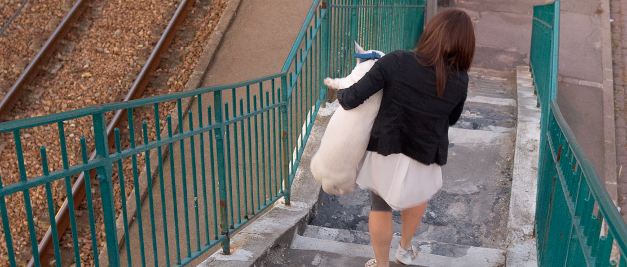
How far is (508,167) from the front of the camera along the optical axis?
6.12 m

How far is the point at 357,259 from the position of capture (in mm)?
4546

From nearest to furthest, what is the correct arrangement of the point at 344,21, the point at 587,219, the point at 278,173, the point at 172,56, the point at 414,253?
1. the point at 587,219
2. the point at 414,253
3. the point at 278,173
4. the point at 344,21
5. the point at 172,56

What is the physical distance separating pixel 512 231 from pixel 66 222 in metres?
5.31

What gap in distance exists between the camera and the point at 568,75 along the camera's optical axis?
35.7 feet

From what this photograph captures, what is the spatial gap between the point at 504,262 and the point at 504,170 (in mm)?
1787

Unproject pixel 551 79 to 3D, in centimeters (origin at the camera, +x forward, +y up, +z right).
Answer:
(516, 39, 173)

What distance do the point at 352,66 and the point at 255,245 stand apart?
3452 millimetres

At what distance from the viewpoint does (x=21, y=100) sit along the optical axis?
31.0 feet

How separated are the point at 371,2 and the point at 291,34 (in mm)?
2588

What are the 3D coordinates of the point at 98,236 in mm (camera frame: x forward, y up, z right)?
(7888, -1106, -2306)

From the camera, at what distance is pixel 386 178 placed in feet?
12.5

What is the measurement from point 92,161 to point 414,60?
5.09ft

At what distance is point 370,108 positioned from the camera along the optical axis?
12.1 ft

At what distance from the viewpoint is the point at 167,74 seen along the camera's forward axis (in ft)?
33.2

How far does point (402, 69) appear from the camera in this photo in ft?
11.4

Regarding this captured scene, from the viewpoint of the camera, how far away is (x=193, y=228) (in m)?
7.91

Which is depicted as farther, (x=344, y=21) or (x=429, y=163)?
(x=344, y=21)

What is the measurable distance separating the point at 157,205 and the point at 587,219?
6384 mm

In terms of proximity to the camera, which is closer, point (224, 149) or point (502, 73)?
point (224, 149)

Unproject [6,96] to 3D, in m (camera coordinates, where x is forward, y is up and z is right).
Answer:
(9.19, 0.46, -3.83)

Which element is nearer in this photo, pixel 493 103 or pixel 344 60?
pixel 344 60

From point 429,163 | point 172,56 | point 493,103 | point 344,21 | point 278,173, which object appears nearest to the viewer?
point 429,163
